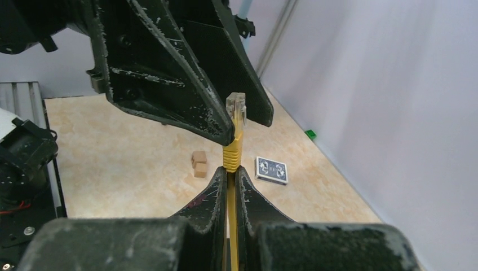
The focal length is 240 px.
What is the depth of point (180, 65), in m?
0.118
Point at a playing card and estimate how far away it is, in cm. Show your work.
Location: (271, 169)
Endpoints: (255, 166), (287, 174)
Size in the image = √((287 − 255)² + (174 − 166)²) = 33 px
Actual size ≈ 9.0 cm
Distance = focal length × actual size / size in the image = 240 × 9.0 / 33 = 65.5 cm
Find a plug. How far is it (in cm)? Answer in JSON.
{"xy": [236, 108], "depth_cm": 12.9}
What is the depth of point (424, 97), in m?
0.586
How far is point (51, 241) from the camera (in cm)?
3.2
